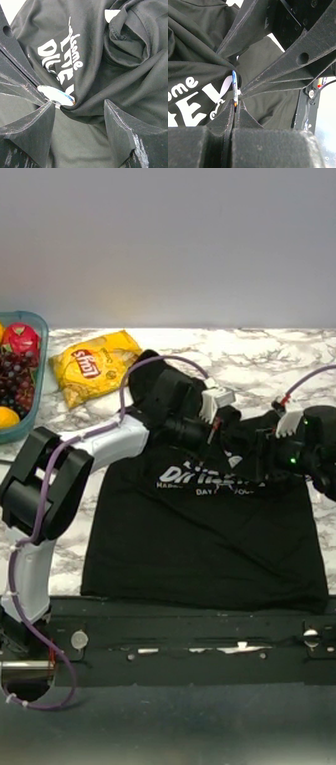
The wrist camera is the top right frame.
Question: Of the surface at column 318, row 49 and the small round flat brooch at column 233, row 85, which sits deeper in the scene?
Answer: The small round flat brooch at column 233, row 85

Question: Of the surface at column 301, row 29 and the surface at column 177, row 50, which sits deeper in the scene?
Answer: The surface at column 177, row 50

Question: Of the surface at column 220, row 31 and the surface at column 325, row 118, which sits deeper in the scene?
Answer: The surface at column 325, row 118

